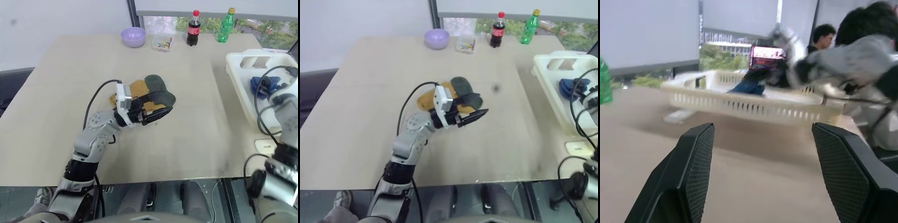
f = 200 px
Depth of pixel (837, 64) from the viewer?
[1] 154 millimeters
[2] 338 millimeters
2
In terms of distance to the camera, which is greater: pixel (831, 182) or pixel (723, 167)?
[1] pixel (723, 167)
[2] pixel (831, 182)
1
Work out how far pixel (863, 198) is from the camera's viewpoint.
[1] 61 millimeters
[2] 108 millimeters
1
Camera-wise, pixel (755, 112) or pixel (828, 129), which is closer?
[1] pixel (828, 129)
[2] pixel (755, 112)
1
